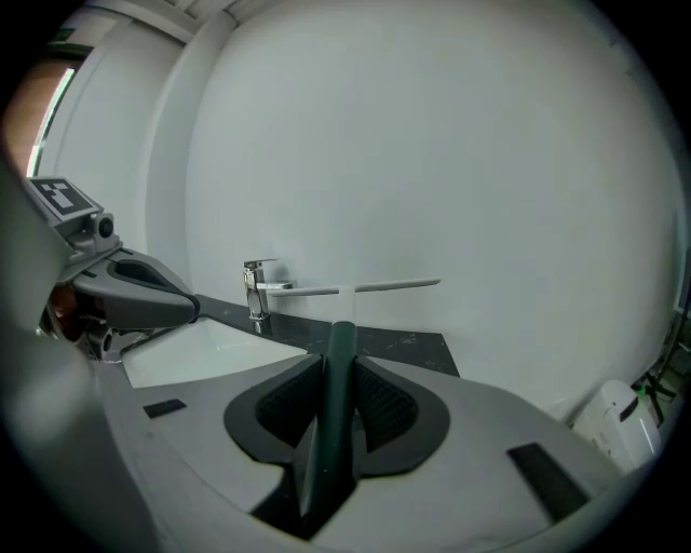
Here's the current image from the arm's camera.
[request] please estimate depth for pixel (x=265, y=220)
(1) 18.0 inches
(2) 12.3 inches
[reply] 1
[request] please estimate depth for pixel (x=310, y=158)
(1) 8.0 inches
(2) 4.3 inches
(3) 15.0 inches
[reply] 3
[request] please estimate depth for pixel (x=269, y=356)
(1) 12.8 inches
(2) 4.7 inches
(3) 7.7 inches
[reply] 1
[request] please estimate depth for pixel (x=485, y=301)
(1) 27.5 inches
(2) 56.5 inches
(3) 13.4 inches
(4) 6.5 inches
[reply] 3
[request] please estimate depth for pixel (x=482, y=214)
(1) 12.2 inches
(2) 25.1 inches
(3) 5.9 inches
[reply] 1
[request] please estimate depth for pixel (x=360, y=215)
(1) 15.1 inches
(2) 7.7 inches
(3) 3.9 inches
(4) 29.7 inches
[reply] 1
